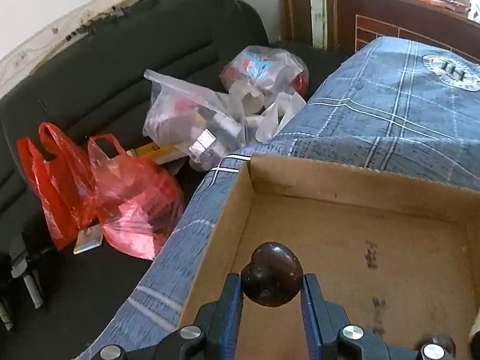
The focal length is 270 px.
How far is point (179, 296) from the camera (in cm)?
16.9
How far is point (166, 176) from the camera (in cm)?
62.9
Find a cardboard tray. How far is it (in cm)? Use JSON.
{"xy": [410, 254], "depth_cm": 18.4}
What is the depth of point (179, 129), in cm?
67.8
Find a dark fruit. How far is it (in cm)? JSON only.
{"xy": [273, 275], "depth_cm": 10.9}
